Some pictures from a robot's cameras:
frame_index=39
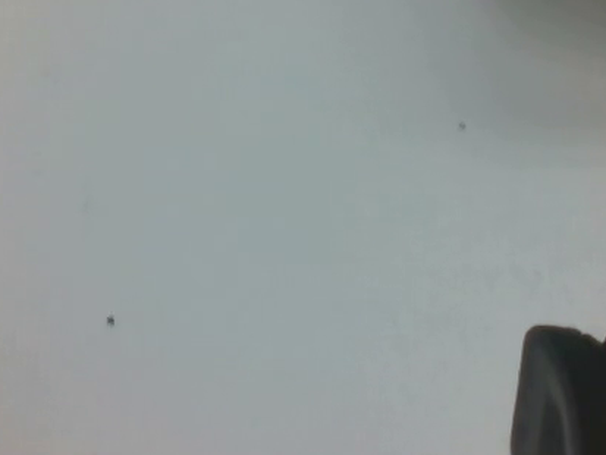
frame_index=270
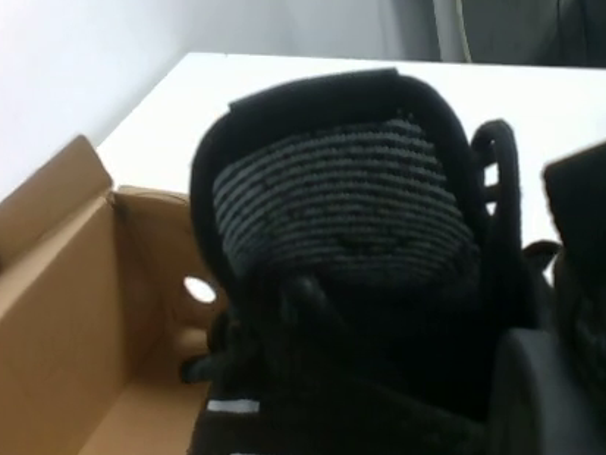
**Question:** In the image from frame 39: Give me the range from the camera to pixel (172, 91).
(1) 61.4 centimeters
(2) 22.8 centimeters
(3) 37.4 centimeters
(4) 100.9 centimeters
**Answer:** 3

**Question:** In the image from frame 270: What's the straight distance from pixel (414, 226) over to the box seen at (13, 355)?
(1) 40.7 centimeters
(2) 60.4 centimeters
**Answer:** 1

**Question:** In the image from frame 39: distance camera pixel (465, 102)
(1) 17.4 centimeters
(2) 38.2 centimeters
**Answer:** 2

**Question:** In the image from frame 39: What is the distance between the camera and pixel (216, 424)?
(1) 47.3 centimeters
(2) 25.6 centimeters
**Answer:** 2

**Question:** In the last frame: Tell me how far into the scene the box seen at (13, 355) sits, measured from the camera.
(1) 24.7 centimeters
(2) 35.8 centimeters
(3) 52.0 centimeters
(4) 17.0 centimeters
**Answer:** 3

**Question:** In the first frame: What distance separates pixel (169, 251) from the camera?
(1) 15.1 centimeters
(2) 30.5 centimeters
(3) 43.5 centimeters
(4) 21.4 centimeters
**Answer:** 2

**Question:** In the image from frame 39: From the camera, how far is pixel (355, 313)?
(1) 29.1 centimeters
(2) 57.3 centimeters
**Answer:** 1

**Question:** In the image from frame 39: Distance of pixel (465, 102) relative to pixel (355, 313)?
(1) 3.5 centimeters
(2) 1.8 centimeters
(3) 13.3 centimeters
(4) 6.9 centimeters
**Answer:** 3

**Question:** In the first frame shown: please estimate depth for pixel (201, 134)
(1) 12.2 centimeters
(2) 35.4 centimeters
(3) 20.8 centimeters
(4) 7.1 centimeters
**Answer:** 2

